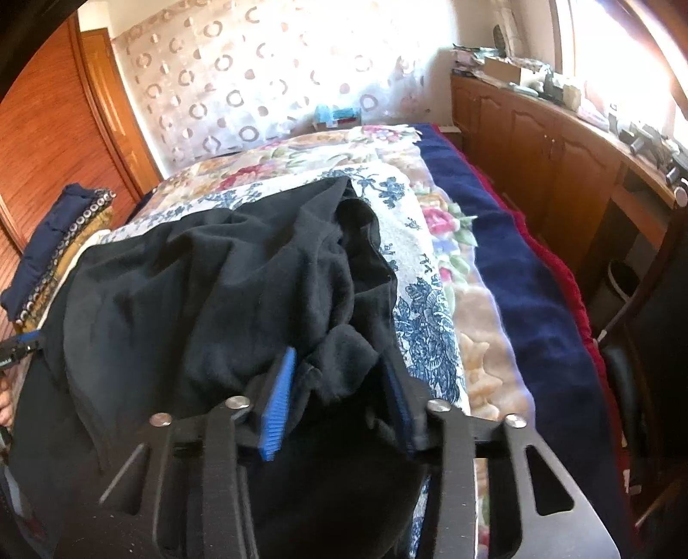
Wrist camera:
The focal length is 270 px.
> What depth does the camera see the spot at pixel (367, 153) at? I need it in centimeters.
Its depth is about 93.7 cm.
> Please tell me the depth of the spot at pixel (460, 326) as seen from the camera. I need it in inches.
Roughly 16.2 in from the viewpoint.
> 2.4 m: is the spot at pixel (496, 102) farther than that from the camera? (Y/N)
N
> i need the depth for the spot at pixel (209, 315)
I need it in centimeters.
About 12.6 cm from the camera.
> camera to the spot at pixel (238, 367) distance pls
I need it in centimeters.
The camera is 11.6 cm from the spot at pixel (238, 367).
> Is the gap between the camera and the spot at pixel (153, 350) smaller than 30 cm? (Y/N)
Y
